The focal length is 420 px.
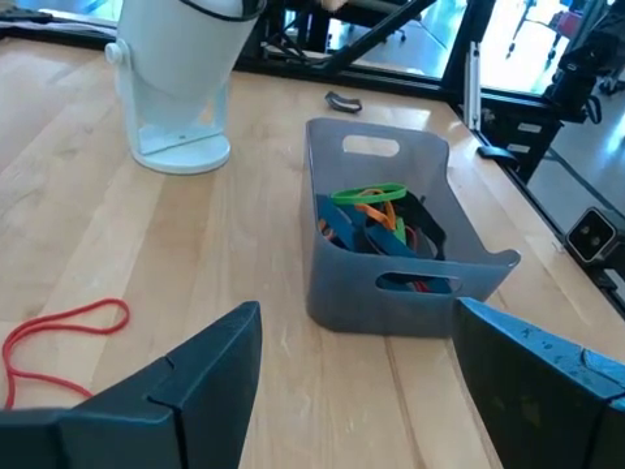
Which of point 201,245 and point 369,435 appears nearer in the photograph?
point 369,435

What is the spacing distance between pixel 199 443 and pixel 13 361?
0.252m

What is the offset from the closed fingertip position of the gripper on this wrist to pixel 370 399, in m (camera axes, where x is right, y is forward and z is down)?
(0.027, 0.164, 0.087)

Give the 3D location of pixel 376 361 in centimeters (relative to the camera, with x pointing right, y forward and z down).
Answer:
(4.6, 29.7, 9.0)

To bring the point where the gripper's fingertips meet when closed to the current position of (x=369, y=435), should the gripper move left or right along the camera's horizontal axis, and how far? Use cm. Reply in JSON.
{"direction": "right", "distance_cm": 2.3}

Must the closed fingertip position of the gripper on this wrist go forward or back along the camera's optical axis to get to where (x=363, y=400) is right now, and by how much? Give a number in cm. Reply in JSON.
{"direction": "forward", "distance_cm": 16.2}

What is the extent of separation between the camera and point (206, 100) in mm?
403

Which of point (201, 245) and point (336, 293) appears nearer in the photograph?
point (336, 293)

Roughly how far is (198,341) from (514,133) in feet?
2.994

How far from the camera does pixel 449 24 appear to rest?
767 millimetres

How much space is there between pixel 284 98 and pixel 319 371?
0.478 metres

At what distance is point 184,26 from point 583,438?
1.175 feet

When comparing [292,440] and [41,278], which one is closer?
[292,440]

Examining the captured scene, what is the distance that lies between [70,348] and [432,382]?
0.240 metres

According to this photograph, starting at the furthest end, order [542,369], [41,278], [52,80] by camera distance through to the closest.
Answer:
[52,80]
[41,278]
[542,369]

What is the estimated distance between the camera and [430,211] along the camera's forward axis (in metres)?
0.404

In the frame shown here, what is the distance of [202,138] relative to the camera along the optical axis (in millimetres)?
463

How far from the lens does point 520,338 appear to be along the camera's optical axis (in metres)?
0.079

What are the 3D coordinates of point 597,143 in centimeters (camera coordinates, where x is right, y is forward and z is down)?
(235.6, 345.1, -74.8)

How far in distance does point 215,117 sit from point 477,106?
1.500 ft

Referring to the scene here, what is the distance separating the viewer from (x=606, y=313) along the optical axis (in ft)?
1.242

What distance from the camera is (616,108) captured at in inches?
160.86

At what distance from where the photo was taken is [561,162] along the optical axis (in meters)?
3.019

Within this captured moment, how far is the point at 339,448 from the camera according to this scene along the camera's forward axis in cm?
24.4

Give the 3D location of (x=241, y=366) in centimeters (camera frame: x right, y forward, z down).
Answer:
(-1.4, 8.5, 2.7)

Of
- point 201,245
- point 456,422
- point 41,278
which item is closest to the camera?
point 456,422

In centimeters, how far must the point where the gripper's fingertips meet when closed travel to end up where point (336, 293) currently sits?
17.7
